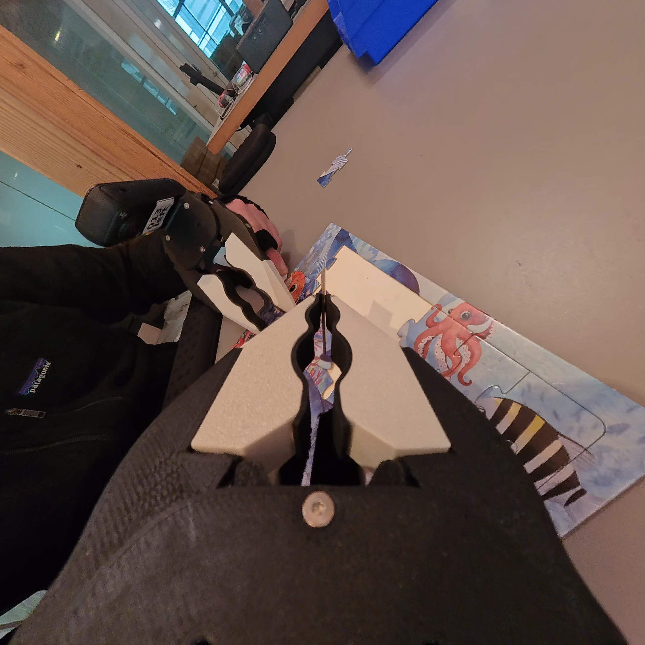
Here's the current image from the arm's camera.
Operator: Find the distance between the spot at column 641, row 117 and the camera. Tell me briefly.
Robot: Roughly 15.2 cm from the viewpoint.
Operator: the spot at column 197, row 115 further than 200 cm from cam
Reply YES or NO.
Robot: YES.
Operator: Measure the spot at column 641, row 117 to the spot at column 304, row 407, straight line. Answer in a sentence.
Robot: The distance is about 24.3 cm.
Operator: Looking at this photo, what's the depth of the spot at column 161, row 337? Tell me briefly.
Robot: Roughly 251.6 cm from the viewpoint.
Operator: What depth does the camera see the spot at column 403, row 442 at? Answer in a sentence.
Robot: The depth is 6.5 cm.
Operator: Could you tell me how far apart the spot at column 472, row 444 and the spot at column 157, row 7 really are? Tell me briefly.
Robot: Roughly 671.4 cm.
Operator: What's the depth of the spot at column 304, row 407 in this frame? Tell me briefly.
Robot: Looks like 7.3 cm.
